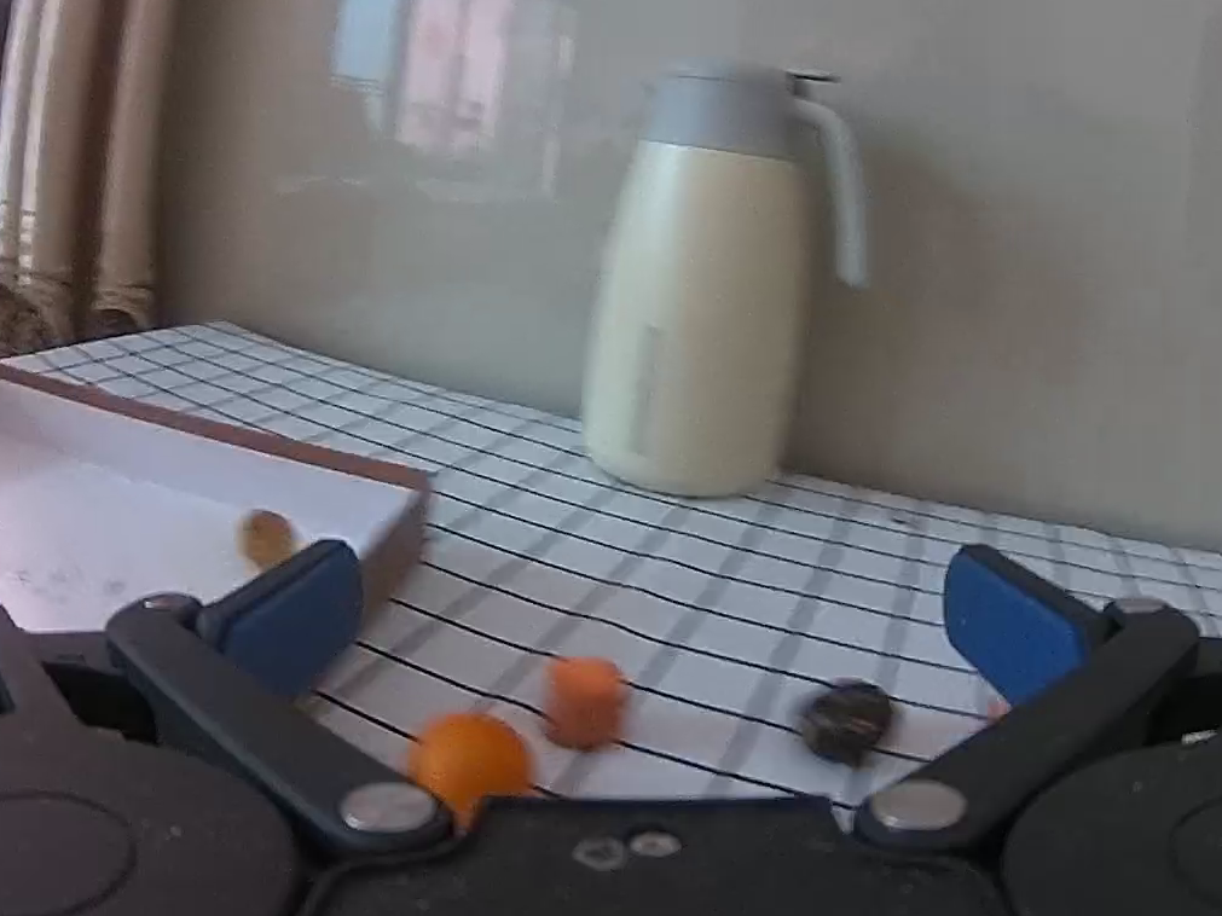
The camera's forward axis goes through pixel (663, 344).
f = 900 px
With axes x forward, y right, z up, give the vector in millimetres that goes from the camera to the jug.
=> (536, 25, 27)
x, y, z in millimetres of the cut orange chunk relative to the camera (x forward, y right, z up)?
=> (297, -27, -128)
